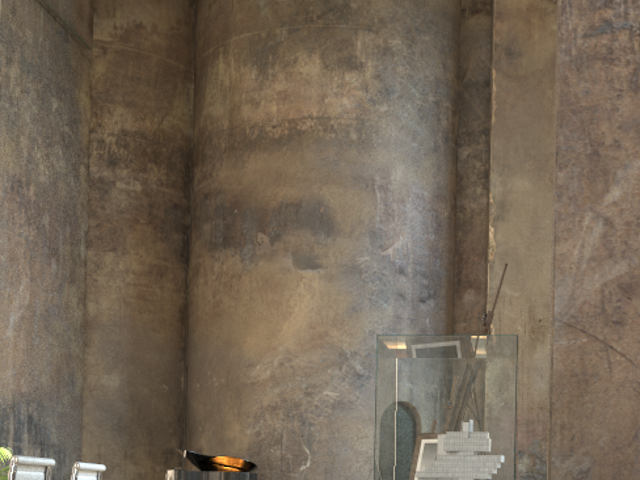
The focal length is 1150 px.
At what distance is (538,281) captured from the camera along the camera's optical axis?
12.8m

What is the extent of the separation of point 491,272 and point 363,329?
7.14 m

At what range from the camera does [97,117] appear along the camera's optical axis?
21.6m

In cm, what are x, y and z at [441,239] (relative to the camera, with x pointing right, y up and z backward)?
(217, -1, -2111)

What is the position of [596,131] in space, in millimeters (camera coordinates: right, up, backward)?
(1361, 515, -5929)

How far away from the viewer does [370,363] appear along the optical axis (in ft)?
64.7

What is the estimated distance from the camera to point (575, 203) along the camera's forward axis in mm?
5864

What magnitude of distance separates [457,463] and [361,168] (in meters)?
12.3

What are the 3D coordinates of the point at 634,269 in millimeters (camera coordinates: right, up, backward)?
(1536, -147, -5741)

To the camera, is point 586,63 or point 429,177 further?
point 429,177

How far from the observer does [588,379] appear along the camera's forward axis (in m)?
5.66

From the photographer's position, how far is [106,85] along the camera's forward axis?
21797 millimetres

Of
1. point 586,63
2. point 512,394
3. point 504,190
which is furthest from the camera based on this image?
point 512,394

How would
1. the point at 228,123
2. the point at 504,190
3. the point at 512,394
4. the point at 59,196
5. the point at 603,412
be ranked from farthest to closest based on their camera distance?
the point at 512,394, the point at 228,123, the point at 59,196, the point at 504,190, the point at 603,412

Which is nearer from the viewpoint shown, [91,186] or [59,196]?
[59,196]

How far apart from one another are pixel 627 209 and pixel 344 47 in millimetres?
15362

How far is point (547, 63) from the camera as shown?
13.3 m

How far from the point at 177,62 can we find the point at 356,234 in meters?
5.27

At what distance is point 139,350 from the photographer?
2109 cm

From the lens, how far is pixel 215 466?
18628 mm

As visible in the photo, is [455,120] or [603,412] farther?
[455,120]

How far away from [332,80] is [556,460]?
15.6m

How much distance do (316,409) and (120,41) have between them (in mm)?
7732
